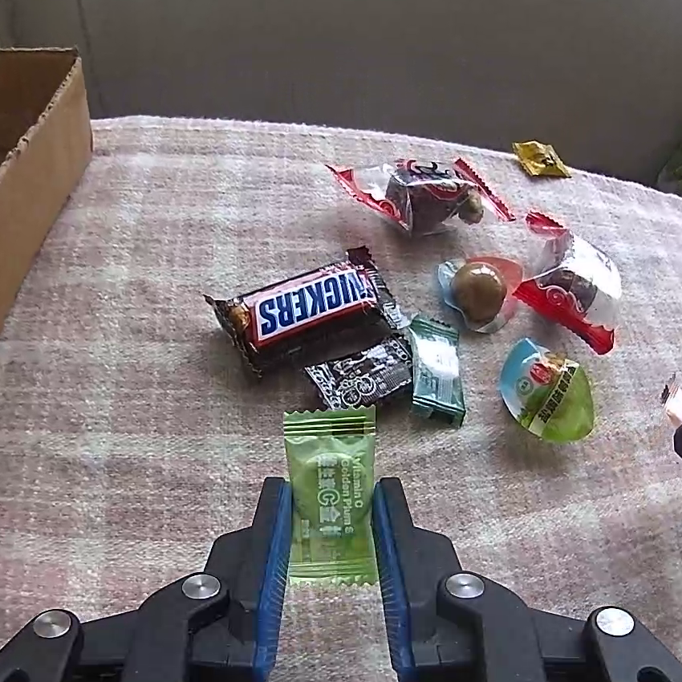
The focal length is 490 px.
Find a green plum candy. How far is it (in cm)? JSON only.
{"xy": [327, 473], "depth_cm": 12.3}
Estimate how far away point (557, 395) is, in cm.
18.8
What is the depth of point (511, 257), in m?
0.248
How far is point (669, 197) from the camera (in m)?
0.333
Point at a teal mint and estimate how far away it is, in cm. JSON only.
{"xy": [435, 369], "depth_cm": 19.5}
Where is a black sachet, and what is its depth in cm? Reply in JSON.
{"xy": [361, 374], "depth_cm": 18.5}
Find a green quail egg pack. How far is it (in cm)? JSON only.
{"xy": [551, 391], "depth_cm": 18.8}
